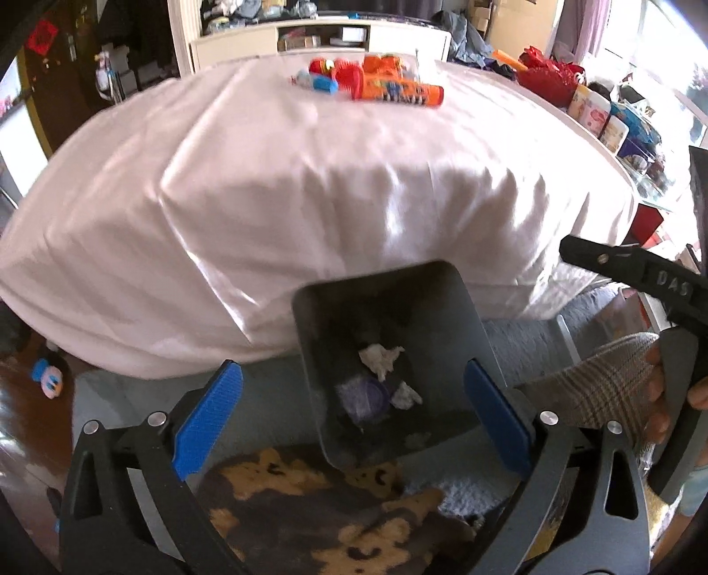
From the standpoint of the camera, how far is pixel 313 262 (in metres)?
0.245

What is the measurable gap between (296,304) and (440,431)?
0.189 metres

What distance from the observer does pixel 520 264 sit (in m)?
0.290

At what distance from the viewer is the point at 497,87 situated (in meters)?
0.373

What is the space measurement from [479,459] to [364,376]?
0.346m

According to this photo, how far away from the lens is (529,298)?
0.353 m

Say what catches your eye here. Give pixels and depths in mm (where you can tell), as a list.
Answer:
- tissue [381, 358]
- white cloth [310, 186]: 168 mm
- bin [460, 310]: 281 mm
- orange tube [401, 91]: 222 mm

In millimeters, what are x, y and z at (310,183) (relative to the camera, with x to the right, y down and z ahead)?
(-29, -66, 167)

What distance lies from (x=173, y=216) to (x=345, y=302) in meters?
0.183

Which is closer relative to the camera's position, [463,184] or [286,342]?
[463,184]

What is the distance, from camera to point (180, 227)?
164 millimetres

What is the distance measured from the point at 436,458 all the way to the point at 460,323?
28.0 cm

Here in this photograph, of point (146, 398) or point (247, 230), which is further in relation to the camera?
point (146, 398)

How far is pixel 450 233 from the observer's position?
24.6 cm

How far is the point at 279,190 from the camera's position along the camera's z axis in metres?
0.166

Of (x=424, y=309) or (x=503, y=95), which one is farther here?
(x=503, y=95)

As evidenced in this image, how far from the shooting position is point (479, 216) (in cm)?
22.5

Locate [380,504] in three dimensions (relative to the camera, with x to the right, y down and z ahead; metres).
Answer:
(0.036, 0.311, 0.293)
